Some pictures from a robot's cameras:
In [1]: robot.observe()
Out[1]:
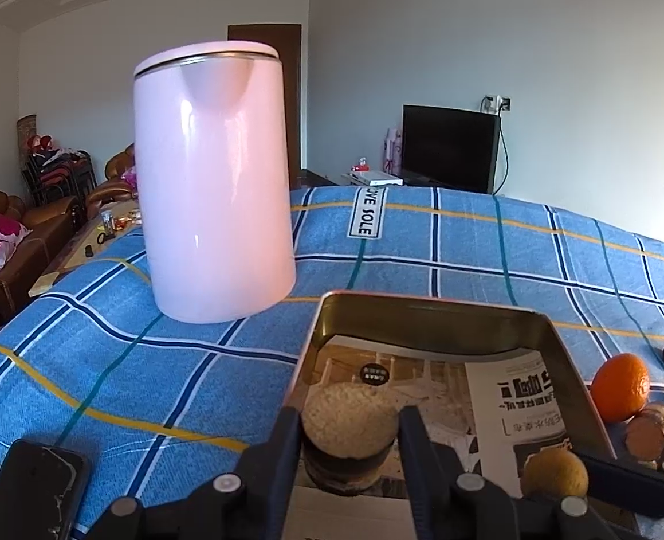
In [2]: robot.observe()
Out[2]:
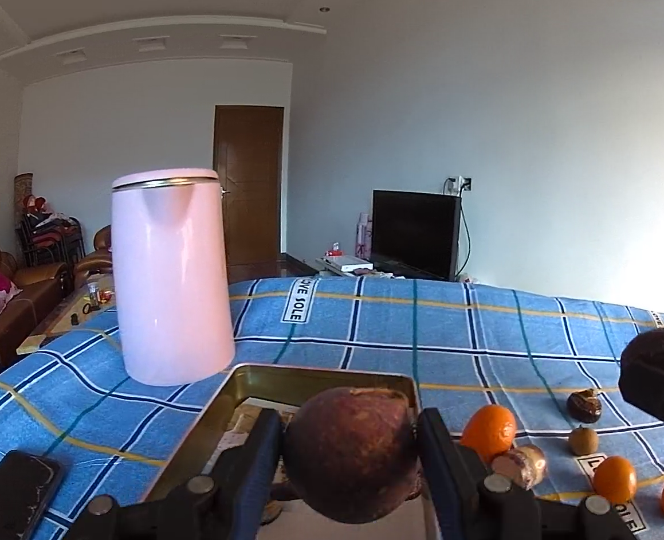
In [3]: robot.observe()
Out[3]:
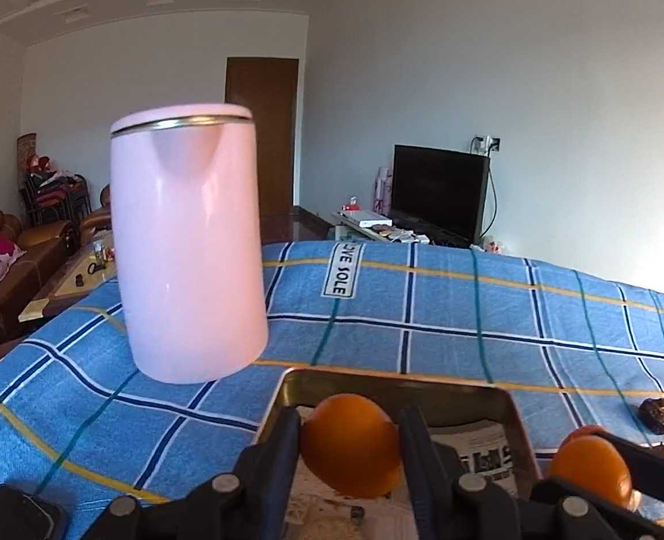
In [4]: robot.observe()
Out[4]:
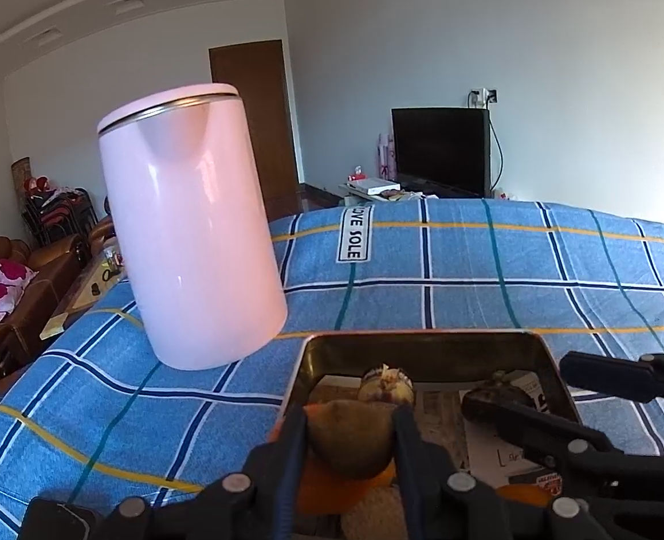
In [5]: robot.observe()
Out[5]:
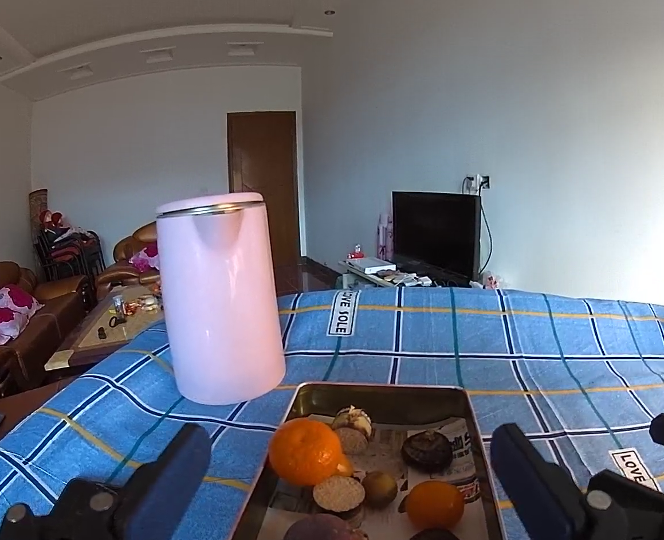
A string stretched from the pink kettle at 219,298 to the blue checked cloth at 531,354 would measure 390 millimeters.
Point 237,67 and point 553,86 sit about 3817 millimeters from each other.
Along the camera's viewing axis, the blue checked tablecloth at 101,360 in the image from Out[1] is 218 millimeters out.
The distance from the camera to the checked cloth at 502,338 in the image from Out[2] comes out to 416 millimeters.
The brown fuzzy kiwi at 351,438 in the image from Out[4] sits 96 millimeters from the camera.
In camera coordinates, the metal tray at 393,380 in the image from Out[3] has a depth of 210 millimeters.
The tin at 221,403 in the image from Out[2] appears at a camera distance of 245 millimeters.
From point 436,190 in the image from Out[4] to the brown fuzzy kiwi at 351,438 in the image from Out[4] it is 1906 millimeters.
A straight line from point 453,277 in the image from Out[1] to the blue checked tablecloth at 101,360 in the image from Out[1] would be 323 millimeters long.
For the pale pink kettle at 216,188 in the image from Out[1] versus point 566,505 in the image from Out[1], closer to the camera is point 566,505 in the image from Out[1].
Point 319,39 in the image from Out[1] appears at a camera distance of 3394 millimeters.
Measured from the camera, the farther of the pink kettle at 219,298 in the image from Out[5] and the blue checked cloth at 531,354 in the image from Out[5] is the blue checked cloth.
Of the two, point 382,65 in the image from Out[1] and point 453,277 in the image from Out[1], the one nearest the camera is point 453,277 in the image from Out[1].
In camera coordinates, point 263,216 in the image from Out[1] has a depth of 270 millimeters.
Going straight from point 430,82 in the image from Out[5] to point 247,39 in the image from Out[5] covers 2344 millimeters.
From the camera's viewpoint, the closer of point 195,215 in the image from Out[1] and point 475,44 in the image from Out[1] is point 195,215 in the image from Out[1].
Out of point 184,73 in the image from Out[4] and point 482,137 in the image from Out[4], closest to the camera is point 482,137 in the image from Out[4].
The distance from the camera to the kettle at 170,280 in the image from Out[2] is 313 millimeters.
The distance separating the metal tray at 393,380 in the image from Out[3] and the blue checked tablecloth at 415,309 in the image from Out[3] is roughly 167 millimeters.
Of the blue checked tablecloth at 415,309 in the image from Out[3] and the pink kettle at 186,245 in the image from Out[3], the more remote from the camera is the blue checked tablecloth.
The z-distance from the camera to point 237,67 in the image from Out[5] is 3827 millimeters.
